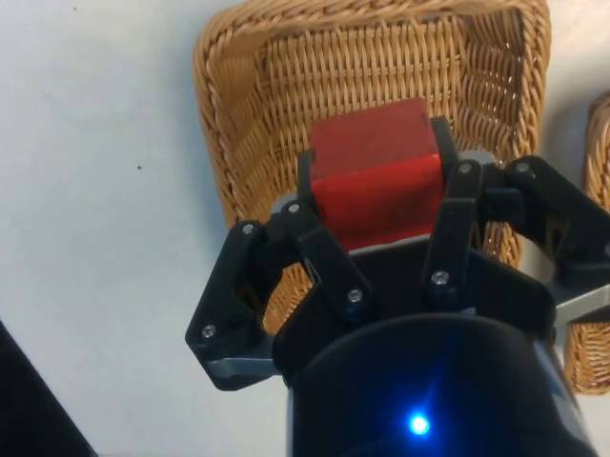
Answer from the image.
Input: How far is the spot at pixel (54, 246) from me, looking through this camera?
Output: The camera is 46.1 cm from the spot at pixel (54, 246).
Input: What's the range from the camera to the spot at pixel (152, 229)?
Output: 45.7 cm, roughly.
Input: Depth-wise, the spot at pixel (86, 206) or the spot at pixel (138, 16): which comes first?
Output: Closer: the spot at pixel (138, 16)
